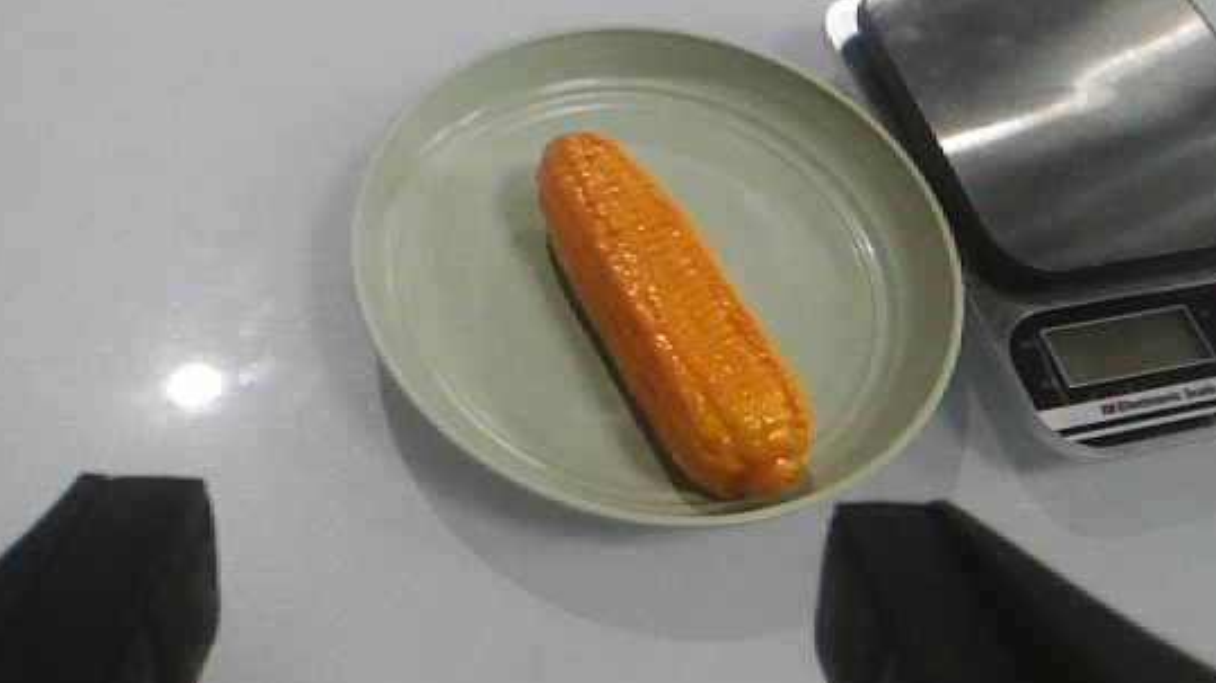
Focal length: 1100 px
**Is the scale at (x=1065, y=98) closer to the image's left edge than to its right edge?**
no

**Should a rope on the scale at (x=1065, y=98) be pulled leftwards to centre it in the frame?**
yes

